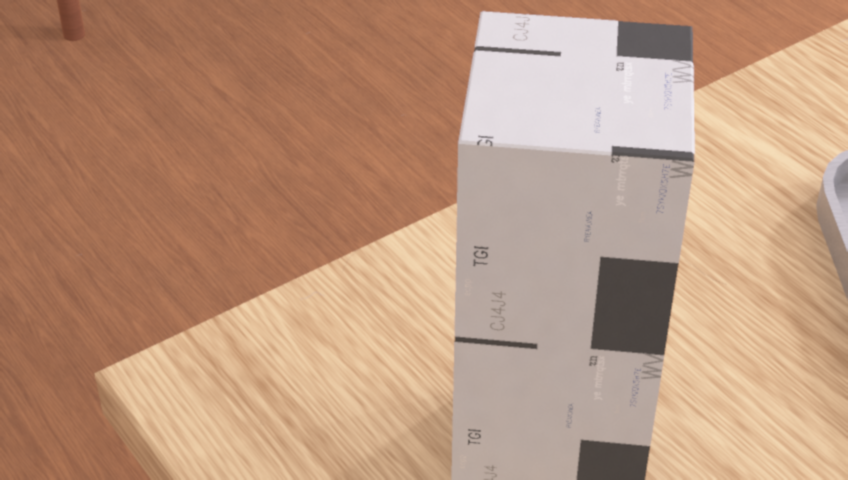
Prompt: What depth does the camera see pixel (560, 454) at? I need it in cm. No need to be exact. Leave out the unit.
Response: 55

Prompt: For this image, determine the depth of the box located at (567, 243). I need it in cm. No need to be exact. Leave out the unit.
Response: 48

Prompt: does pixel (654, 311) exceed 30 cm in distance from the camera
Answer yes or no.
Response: yes

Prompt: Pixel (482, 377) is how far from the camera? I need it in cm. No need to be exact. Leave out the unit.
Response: 53

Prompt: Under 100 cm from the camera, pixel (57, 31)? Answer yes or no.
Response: no

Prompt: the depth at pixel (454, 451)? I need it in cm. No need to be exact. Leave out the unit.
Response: 55

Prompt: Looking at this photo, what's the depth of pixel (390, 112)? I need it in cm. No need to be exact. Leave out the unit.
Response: 185

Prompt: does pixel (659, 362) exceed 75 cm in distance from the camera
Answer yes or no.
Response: no

